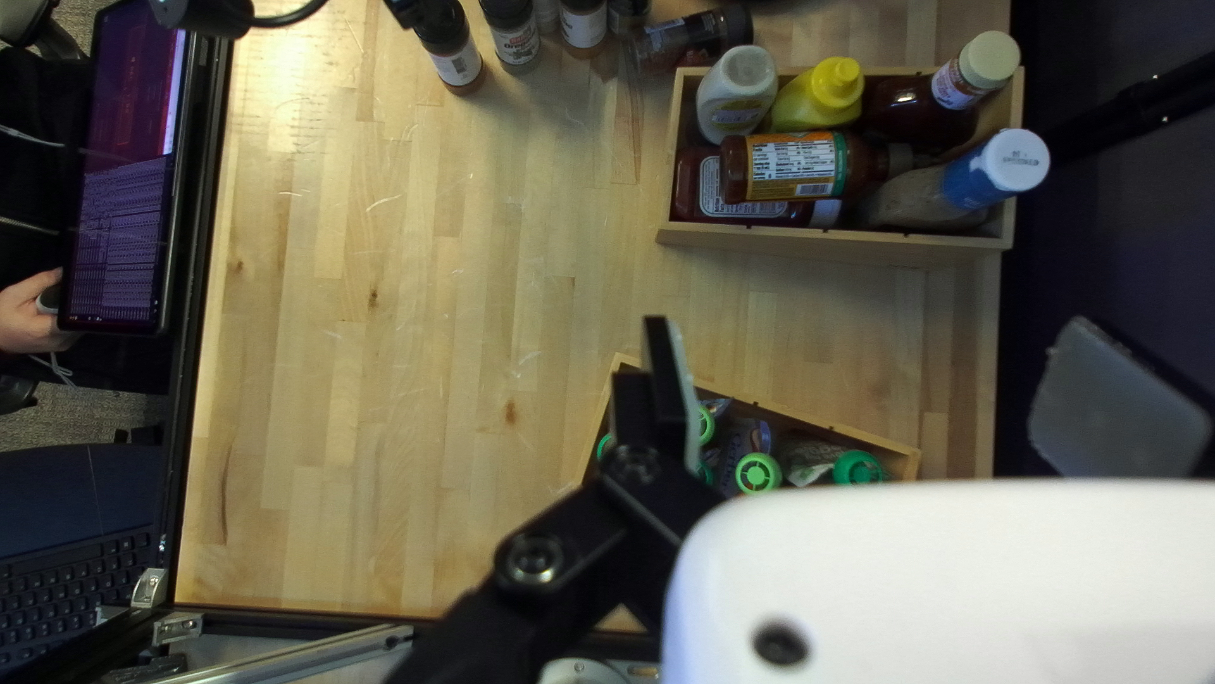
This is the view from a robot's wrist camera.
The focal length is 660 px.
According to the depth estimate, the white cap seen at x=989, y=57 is 0.433m from the camera.
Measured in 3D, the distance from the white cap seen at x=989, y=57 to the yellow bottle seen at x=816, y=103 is 0.117m.
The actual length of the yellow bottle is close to 0.067m.
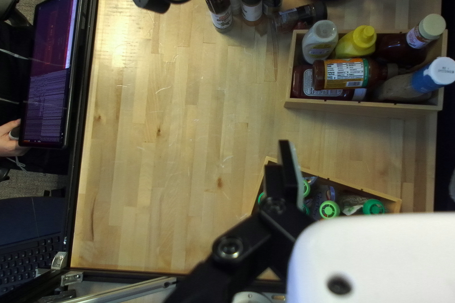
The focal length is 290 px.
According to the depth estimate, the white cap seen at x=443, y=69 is 0.427m from the camera.
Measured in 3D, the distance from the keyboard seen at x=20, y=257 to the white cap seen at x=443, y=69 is 1.071m.
